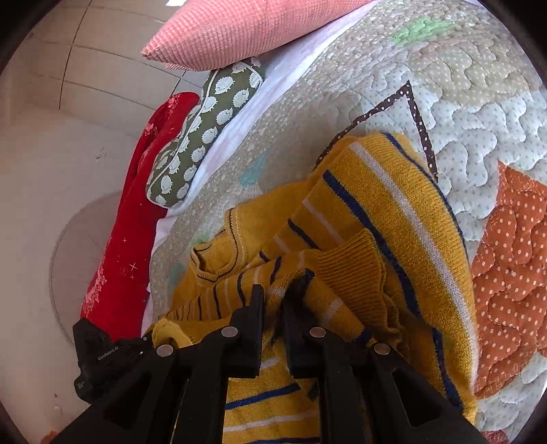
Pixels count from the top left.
the point at (266,401) camera depth:
10.0 centimeters
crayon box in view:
No
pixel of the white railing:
White railing not found
sensor-to-point at (266,312) distance:
10.2 centimeters
red cloth visible:
Yes
